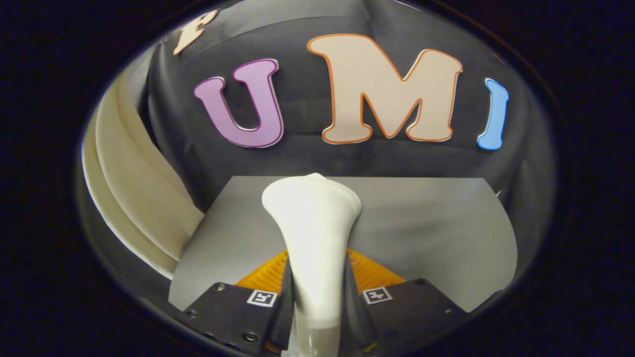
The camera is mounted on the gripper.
From this vantage point, how far off is the point at (284,261)? A rough figure will do. Say it as you would aloud.
twelve centimetres

Next: the point at (436,164) or the point at (447,138), which is closer to the camera?
the point at (447,138)

How far is the point at (447,138) from the point at (308,111)? A rough figure will do. Say it as you would aloud.
forty centimetres

Need depth of the point at (308,111) from the camera. A rough figure will do. Say it as you would aloud.
thirty-five centimetres

Along the viewing direction, how far away is the point at (407,153)? A rough figure will do. Say it as you would aloud.
forty-one centimetres

Range to the point at (219,112)? A rough figure will do. Say it as you would aloud.
thirty-five centimetres

Work out how far the point at (433,274) is from the point at (284,261). A rough figure will do. Say it as you would aloud.
twenty-two centimetres

How far is the point at (436,164) away from the point at (219,112)? A rough figure will do. Say it as you would aloud.
seventy centimetres

